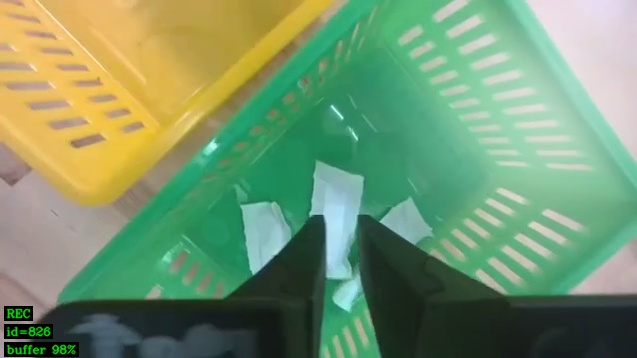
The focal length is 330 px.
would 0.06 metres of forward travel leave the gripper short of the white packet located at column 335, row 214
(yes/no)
no

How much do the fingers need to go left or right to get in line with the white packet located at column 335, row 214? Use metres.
left by 0.002 metres

